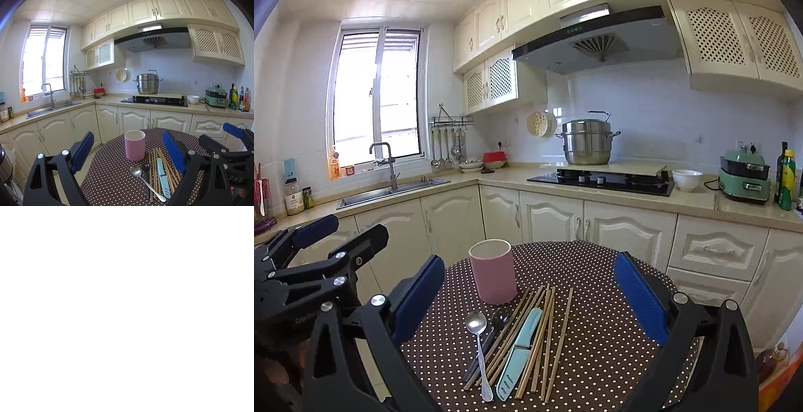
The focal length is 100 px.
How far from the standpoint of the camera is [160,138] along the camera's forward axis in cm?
48.8

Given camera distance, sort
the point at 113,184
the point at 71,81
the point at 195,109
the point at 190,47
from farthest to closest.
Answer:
the point at 71,81 > the point at 190,47 > the point at 195,109 > the point at 113,184

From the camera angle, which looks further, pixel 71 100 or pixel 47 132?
pixel 71 100

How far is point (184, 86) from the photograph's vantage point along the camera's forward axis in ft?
3.68

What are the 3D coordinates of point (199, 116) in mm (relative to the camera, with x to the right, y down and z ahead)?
(600, 91, 659)

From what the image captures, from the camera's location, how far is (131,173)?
0.900 feet

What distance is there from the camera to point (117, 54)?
129.6 cm

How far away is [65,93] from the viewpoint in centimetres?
137.3

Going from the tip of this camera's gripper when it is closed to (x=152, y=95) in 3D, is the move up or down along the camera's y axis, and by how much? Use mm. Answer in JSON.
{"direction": "up", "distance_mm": 143}

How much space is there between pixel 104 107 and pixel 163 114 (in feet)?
2.36

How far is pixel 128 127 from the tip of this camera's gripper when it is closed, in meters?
0.97

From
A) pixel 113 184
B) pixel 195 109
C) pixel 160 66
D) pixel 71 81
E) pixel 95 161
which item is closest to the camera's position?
pixel 113 184

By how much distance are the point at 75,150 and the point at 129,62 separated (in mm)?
1587

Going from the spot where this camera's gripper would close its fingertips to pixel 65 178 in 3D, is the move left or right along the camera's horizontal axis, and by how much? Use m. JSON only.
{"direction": "left", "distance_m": 0.045}

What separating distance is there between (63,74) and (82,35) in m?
0.87

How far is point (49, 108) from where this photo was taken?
1.00 m

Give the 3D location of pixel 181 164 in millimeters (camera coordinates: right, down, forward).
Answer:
(49, 53, 68)

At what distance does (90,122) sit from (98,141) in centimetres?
36.4

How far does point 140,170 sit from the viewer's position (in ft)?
0.96

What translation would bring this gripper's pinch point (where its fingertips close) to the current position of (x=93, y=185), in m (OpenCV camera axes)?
(-0.111, 0.219, 0.092)

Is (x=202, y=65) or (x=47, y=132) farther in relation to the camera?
(x=202, y=65)

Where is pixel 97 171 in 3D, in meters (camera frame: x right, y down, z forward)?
(-0.110, 0.239, 0.284)

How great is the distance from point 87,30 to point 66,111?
1475mm

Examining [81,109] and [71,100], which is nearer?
[81,109]

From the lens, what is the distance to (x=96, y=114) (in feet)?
4.30

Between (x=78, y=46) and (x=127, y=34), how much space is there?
96.3 cm

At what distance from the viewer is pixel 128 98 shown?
124.9cm
